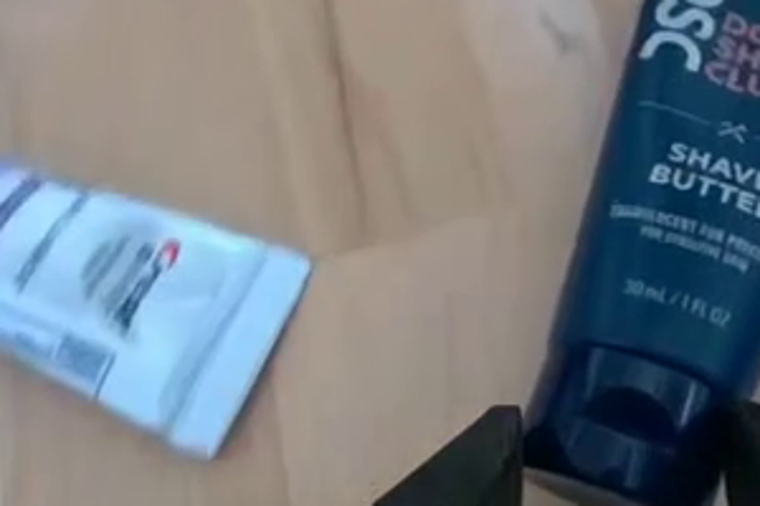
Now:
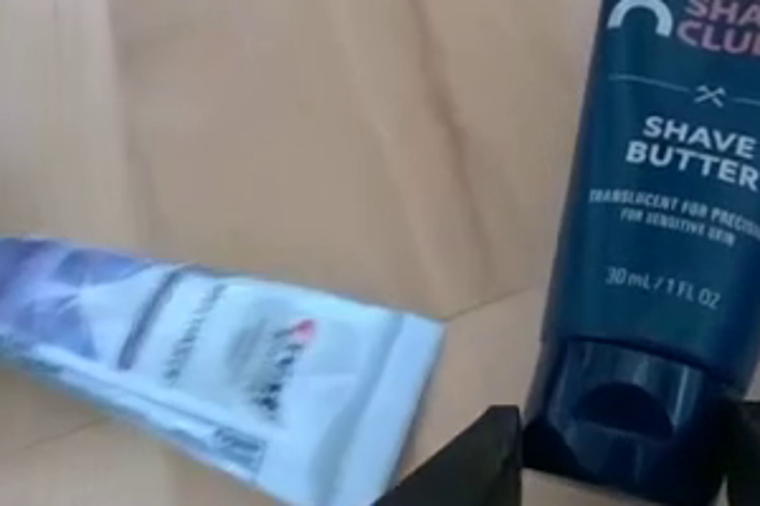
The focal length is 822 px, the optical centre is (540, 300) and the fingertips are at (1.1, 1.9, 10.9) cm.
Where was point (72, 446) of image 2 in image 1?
out of view
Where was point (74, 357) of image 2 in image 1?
out of view
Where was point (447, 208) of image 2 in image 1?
[328, 152]
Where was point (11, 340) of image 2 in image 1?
out of view
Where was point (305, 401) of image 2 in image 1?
[161, 319]
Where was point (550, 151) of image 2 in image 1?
[439, 115]
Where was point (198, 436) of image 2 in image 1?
[42, 344]
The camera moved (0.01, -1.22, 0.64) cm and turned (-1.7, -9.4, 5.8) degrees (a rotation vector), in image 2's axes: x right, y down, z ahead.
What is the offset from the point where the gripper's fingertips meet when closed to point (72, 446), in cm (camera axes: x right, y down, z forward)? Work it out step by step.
Match in image 1: out of view, so can't triangulate
Estimated depth ≈ 15.2 cm
Right of the camera = (x - centre x) × depth / focal length = (72 - 540) × 15.2 / 822 = -8.7 cm
Down from the camera = (y - centre y) × depth / focal length = (446 - 300) × 15.2 / 822 = 2.7 cm
From the fingertips = (right, down, depth) - fingertips = (-8.7, 2.7, 15.2) - (1.1, 1.9, 10.9) = (-9.8, 0.8, 4.3) cm
Would closing now pinch that exact spot? no
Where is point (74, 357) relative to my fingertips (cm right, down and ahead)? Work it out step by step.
Match in image 1: out of view, so can't triangulate
Estimated depth ≈ 13.5 cm
Right of the camera = (x - centre x) × depth / focal length = (74 - 540) × 13.5 / 822 = -7.7 cm
Down from the camera = (y - centre y) × depth / focal length = (357 - 300) × 13.5 / 822 = 0.9 cm
From the fingertips = (right, down, depth) - fingertips = (-7.7, 0.9, 13.5) - (1.1, 1.9, 10.9) = (-8.8, -1.0, 2.6) cm
Would closing now pinch that exact spot? no
